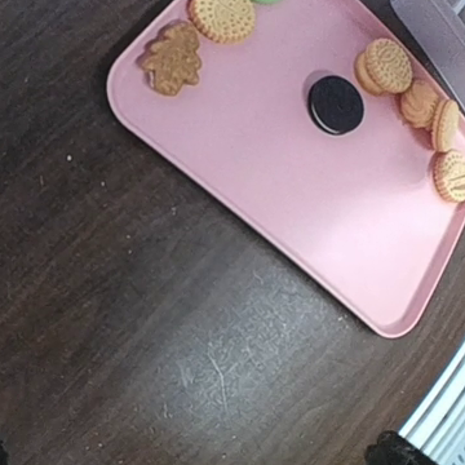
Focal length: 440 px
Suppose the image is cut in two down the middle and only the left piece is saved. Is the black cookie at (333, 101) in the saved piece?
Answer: no
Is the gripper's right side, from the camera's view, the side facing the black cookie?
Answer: yes
